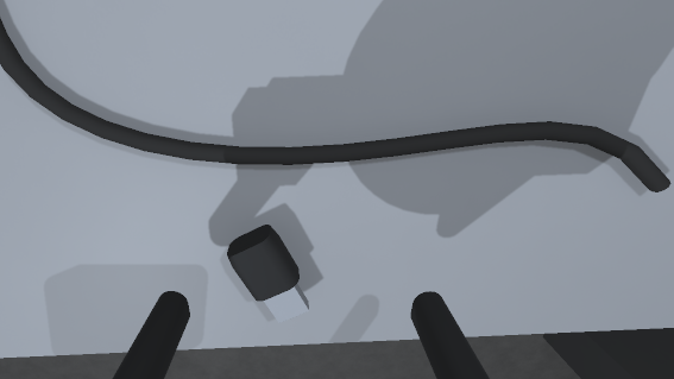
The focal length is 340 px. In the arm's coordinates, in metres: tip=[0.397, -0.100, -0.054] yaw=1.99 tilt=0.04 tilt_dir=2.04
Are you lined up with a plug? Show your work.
Plug: at (269, 272)
Going straight down, the gripper lands at: (298, 279)
Error right in the image ≈ -0.011 m
Error up in the image ≈ 0.006 m
Image right, in the arm's axes = (cos(yaw), sin(yaw)) = (cos(1.99), sin(1.99)) = (-0.407, 0.913)
Image up, in the arm's axes = (-sin(yaw), cos(yaw)) = (-0.913, -0.407)
Move = error right · image right + error up · image up = -0.011 · (-0.407, 0.913) + 0.006 · (-0.913, -0.407) = (-0.001, -0.012) m
Target = tip + move = (0.397, -0.100) + (-0.001, -0.012) = (0.396, -0.112) m
Distance to move = √((-0.001)² + (-0.012)²) = 0.012 m
Lined up (within 0.02 m)? 0.012 < 0.02, so yes
